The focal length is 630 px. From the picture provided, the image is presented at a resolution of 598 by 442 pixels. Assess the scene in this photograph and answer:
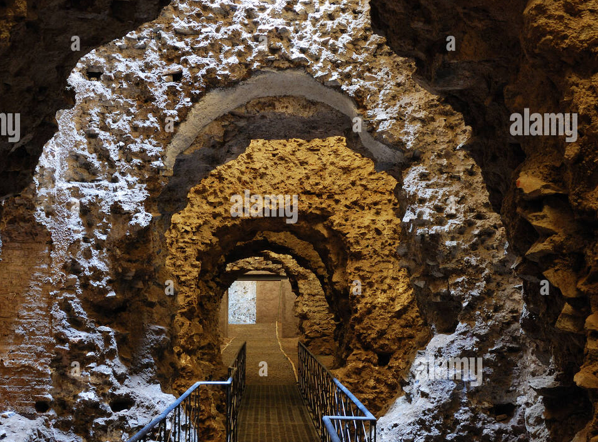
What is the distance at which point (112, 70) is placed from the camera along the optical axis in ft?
21.8

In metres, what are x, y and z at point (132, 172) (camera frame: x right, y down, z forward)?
(-1.71, -0.50, 6.42)

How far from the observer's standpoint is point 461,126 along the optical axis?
686 centimetres

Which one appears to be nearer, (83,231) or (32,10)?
(32,10)

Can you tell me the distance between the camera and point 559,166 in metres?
3.19

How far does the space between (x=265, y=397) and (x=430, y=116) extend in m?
7.56

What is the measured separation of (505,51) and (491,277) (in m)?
3.23

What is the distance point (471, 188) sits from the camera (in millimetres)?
6690

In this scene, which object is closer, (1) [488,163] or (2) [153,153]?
(1) [488,163]

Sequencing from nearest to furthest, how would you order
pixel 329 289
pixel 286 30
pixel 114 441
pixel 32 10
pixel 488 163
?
pixel 32 10, pixel 488 163, pixel 114 441, pixel 286 30, pixel 329 289

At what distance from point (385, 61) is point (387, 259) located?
335cm

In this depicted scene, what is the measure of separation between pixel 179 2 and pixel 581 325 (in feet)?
17.7

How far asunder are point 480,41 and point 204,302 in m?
9.38

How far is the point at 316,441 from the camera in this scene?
7.88 m

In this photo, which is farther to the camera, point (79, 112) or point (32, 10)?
point (79, 112)

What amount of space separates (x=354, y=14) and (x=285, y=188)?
11.2ft

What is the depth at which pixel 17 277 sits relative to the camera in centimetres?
592

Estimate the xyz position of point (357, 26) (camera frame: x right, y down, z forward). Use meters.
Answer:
(0.63, -2.09, 6.93)

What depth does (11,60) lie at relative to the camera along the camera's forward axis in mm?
3283

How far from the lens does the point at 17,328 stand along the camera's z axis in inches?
229

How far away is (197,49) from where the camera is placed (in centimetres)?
666

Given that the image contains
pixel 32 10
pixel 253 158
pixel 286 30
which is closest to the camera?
pixel 32 10

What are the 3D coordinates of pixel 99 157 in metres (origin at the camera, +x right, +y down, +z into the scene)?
(-2.05, -0.65, 6.39)
